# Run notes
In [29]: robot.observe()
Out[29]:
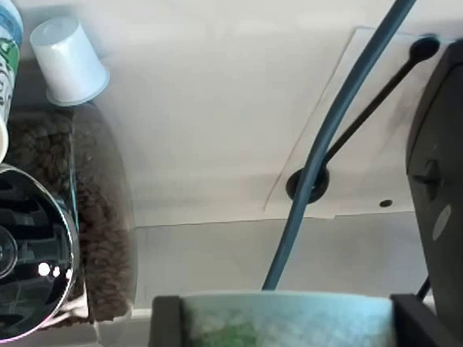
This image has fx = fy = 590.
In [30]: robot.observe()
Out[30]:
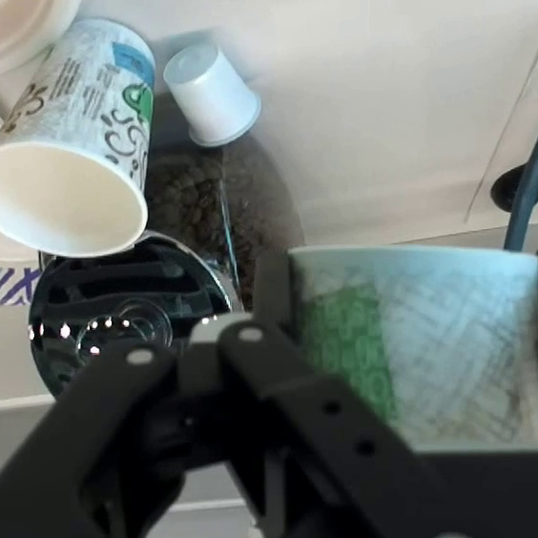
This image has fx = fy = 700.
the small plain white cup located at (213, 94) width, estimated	42 mm.
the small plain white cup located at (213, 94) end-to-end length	62 mm.
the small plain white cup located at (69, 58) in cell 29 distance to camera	412 mm.
